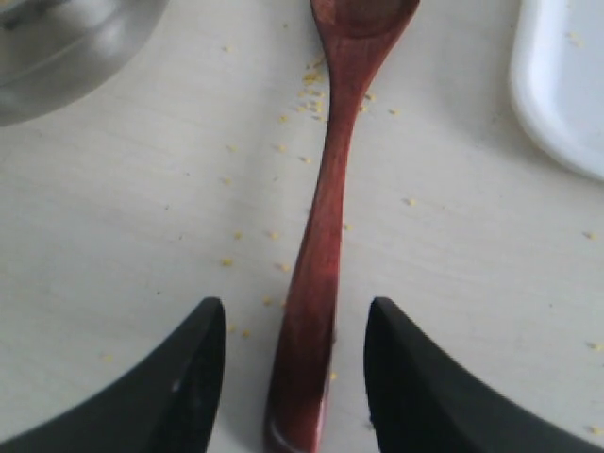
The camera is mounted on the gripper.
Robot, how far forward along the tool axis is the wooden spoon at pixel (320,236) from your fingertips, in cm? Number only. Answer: 2.9
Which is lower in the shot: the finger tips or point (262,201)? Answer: the finger tips
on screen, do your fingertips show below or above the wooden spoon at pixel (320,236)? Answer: below
